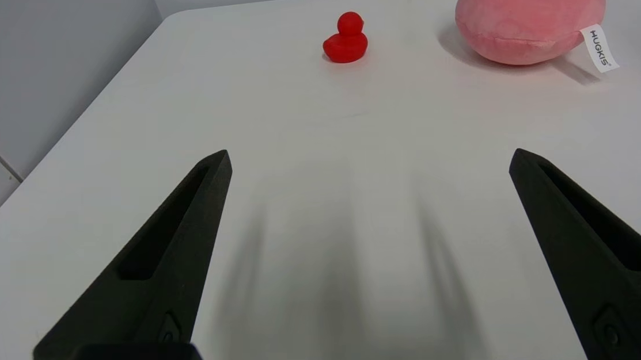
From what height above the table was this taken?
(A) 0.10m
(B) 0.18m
(B)

